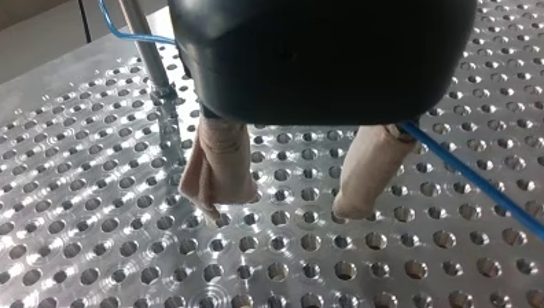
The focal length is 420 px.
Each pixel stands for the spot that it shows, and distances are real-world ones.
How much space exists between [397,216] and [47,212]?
178 mm

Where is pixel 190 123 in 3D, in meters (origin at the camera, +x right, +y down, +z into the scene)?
(-0.050, -0.019, 0.259)

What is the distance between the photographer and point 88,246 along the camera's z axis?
0.656ft

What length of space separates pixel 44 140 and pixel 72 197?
0.06 metres

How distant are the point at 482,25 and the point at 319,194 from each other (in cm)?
18.8

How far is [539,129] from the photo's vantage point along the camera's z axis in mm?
215

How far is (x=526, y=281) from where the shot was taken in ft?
0.52

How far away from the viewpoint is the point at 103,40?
1.160ft

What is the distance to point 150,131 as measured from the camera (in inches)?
10.26

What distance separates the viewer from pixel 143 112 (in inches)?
10.75

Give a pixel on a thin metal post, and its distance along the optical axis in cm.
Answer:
[150,63], 26.8 cm

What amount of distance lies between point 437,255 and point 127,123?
7.74 inches

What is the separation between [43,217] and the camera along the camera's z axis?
0.22 metres

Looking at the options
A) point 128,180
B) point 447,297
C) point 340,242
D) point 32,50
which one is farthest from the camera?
point 32,50

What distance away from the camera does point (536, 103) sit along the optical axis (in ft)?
0.76

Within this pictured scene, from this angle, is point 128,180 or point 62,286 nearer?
point 62,286

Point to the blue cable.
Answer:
(493, 191)

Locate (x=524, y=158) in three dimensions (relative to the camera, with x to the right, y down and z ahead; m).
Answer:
(0.122, 0.002, 0.202)

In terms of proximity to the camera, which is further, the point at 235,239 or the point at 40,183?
the point at 40,183
